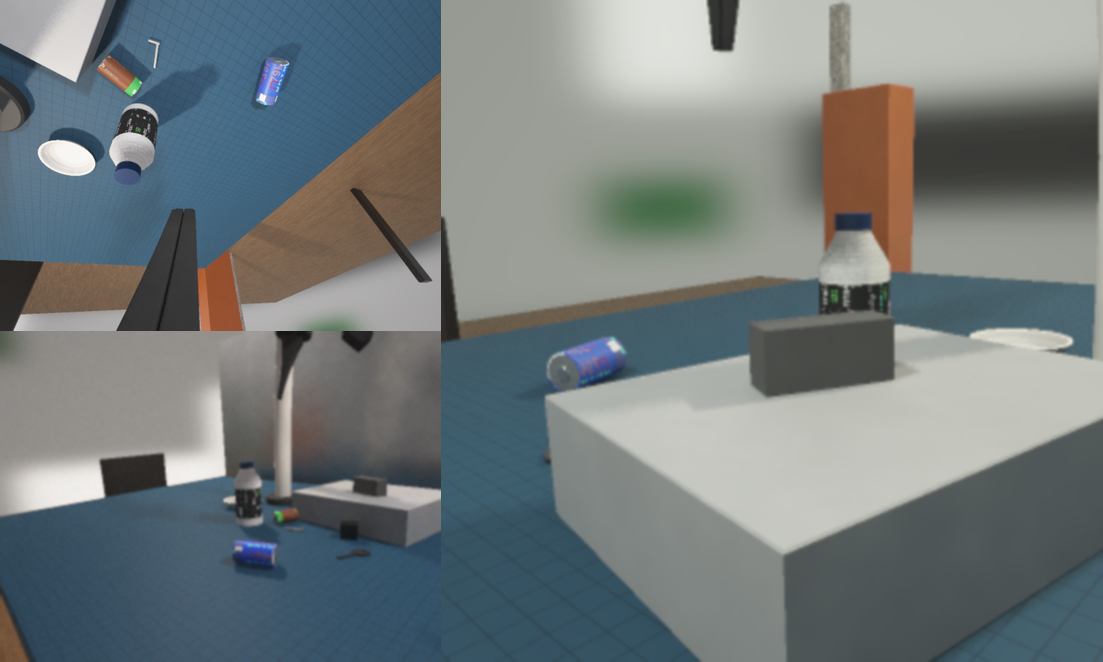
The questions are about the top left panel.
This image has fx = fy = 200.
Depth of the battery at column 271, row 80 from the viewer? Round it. About 29 cm
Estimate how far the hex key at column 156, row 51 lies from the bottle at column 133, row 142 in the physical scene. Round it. About 13 cm
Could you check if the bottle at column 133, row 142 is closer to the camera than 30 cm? Yes
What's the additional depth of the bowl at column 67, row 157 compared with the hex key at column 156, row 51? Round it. About 10 cm
